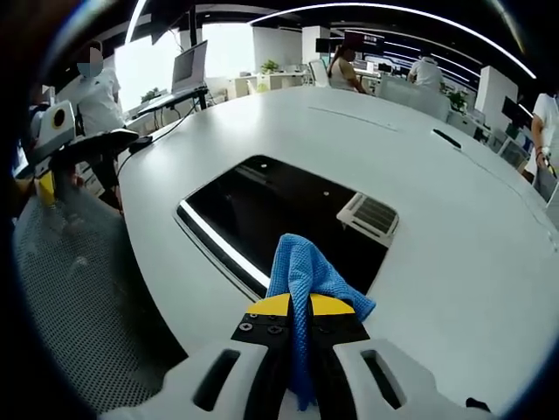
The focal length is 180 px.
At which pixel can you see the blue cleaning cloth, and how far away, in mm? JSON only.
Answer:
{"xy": [306, 271], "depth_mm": 113}

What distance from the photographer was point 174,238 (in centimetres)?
17.2

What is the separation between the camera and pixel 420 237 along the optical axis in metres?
0.158

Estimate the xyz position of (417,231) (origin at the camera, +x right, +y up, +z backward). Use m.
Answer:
(0.141, -0.022, -0.164)

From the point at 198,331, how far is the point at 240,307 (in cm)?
4.1

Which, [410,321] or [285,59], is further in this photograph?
[285,59]

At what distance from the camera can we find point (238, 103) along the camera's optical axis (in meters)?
0.656

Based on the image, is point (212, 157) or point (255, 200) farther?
point (212, 157)

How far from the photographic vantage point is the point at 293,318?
0.089 meters

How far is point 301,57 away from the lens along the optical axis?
418.9 centimetres

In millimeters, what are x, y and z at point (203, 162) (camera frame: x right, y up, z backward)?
(-149, 86, -287)

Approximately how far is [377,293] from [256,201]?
154 millimetres

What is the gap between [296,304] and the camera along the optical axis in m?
0.096

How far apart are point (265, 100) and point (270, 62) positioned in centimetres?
435.6

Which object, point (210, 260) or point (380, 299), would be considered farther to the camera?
point (210, 260)

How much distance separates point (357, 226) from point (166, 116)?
2.991m

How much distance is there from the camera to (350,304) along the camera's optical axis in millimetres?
104

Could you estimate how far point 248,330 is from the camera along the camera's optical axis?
6.7cm
